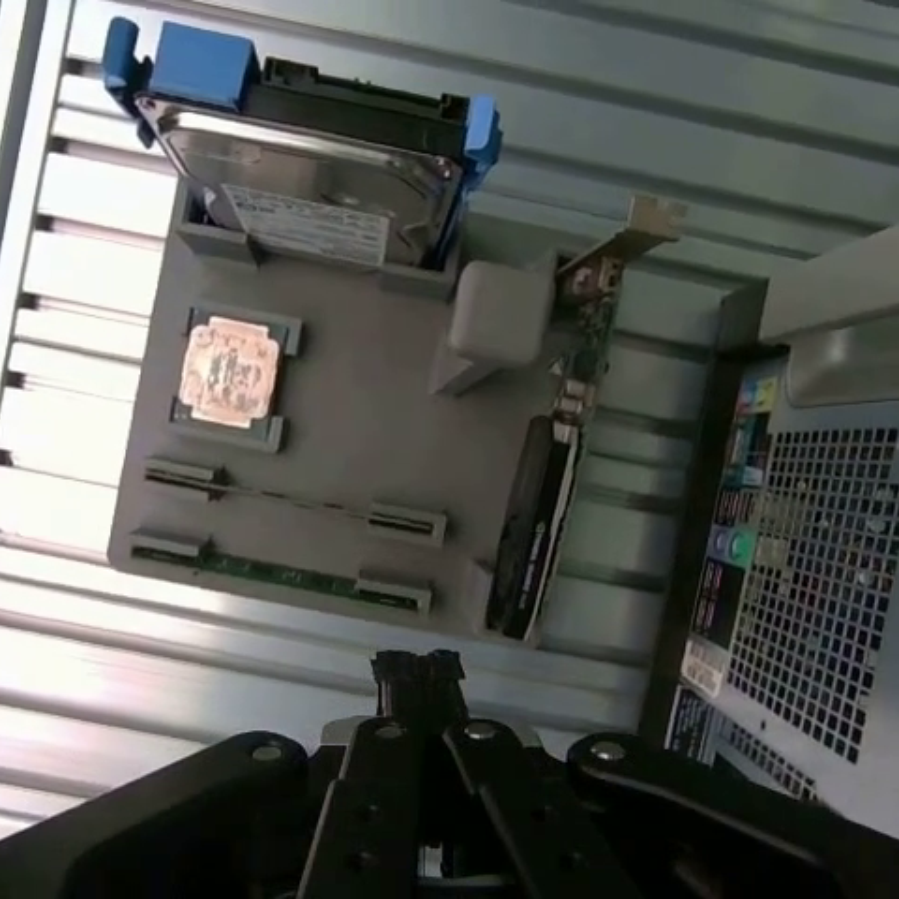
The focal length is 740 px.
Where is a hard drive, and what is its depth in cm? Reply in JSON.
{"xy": [332, 169], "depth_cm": 23.2}
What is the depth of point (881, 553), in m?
0.24
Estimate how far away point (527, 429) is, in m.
0.36
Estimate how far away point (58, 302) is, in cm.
37.3
